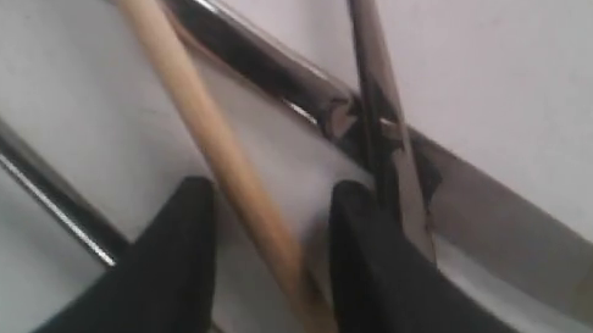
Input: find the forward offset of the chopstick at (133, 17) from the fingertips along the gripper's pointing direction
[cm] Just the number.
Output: 1.1
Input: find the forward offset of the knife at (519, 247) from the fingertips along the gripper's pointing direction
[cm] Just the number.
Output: 0.6
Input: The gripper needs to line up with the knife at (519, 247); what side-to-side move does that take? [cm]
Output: right: 5.2
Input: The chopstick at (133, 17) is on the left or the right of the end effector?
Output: left
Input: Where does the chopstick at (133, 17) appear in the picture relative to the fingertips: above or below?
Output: above
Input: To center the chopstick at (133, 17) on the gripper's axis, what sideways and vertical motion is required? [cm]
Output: left: 2.6; up: 4.7
